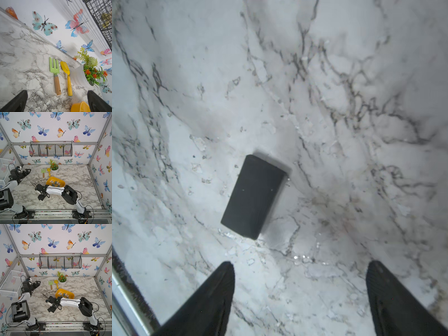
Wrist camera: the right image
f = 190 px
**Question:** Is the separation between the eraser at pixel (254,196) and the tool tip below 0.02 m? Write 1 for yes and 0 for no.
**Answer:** 0

